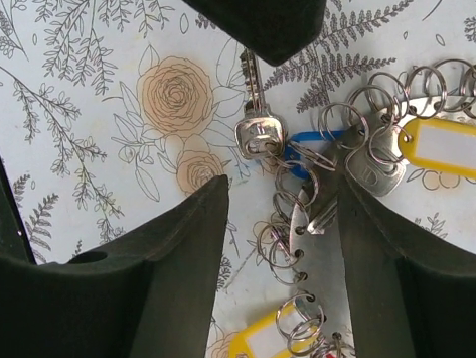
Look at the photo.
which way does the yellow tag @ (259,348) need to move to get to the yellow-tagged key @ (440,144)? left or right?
right

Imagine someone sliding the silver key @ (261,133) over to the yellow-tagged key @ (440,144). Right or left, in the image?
right

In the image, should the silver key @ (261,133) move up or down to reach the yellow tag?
down

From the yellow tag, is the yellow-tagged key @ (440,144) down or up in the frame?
up

